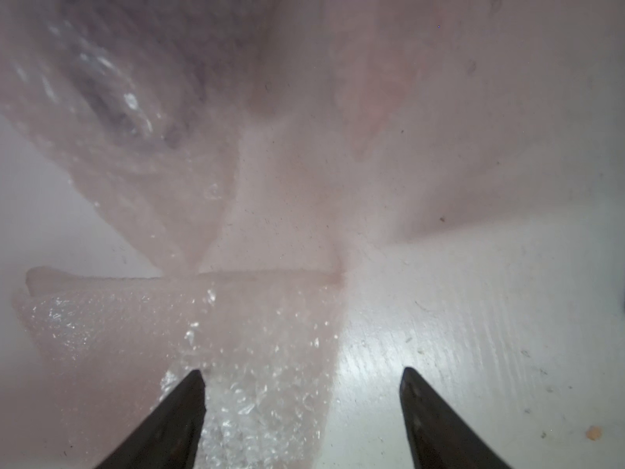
(1) Estimate the camera's range to the spot at x=603, y=31.
Solution: 10.0cm
(2) Checking: how far is the spot at x=375, y=140 from my camera right now?
Solution: 13.0cm
(3) If you measured straight from the spot at x=543, y=180 to the spot at x=488, y=206 with a ruler, what would you get?
Solution: 2.1cm
(4) Checking: how far is the spot at x=382, y=134 from my camera right now?
Solution: 12.8cm
